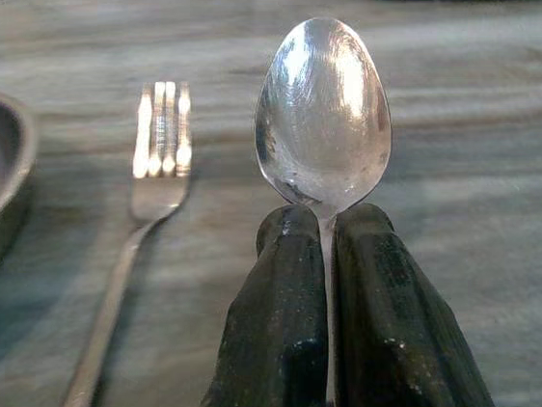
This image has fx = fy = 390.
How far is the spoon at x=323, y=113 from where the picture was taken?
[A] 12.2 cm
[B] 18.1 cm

[A] 12.2 cm

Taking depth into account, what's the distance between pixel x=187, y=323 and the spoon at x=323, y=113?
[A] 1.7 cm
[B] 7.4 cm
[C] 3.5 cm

[B] 7.4 cm

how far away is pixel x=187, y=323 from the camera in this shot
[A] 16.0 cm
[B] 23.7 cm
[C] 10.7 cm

[C] 10.7 cm

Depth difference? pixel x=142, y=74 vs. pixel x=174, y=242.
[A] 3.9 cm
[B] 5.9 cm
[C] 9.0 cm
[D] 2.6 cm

[C] 9.0 cm

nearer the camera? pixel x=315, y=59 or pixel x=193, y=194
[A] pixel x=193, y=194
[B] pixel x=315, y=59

[B] pixel x=315, y=59

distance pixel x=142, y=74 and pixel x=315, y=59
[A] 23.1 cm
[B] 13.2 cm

[B] 13.2 cm

